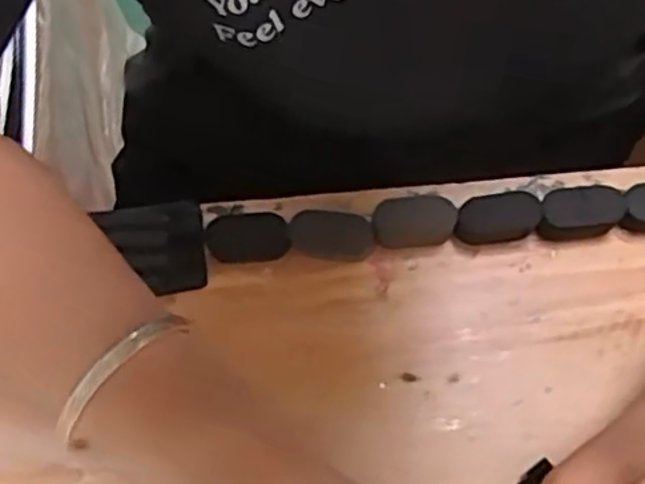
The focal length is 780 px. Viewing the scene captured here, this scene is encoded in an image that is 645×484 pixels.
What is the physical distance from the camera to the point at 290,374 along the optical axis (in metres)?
0.34

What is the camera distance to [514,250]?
14.19 inches

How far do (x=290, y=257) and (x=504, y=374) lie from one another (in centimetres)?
11.0

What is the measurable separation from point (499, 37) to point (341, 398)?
0.816 ft

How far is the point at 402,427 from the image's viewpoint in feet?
1.10

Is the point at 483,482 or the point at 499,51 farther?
the point at 499,51

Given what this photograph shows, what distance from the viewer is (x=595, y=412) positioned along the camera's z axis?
13.18 inches

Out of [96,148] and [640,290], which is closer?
[640,290]

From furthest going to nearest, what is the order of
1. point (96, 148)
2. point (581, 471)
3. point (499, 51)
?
1. point (96, 148)
2. point (499, 51)
3. point (581, 471)

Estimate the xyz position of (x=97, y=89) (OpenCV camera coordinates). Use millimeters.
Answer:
(-267, -181, 928)

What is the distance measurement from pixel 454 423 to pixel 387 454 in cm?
3.2

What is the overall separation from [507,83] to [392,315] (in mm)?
194

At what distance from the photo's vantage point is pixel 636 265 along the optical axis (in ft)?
1.17

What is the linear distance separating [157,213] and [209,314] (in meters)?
0.05

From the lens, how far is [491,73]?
0.47 meters

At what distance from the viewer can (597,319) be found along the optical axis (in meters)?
0.35

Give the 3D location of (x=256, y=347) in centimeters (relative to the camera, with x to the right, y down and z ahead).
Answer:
(-3.0, 4.7, 34.9)

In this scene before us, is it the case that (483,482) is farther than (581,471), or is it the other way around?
(483,482)

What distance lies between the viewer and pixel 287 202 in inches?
14.55

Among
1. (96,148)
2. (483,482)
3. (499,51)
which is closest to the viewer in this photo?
(483,482)

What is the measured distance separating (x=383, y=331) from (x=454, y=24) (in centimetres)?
20.5

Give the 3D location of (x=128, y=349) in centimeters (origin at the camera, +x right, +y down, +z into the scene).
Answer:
(-6.4, 3.5, 25.6)

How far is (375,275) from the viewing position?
35.7 centimetres
